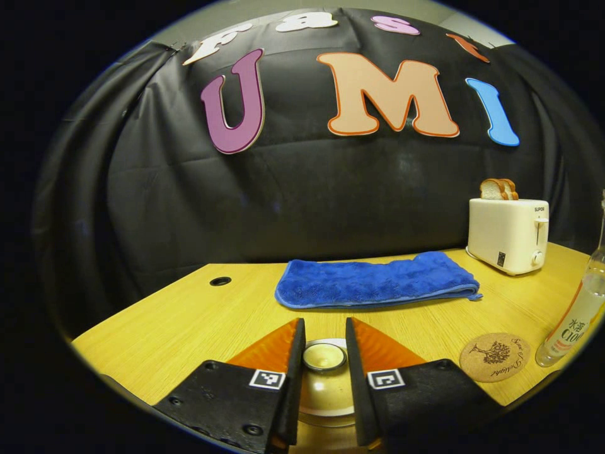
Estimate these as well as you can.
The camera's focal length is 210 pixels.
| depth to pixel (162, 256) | 20.6 inches |
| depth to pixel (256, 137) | 16.1 inches |
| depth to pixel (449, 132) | 13.9 inches |
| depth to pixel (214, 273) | 20.3 inches |
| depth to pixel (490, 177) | 13.8 inches |
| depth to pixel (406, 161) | 15.8 inches |
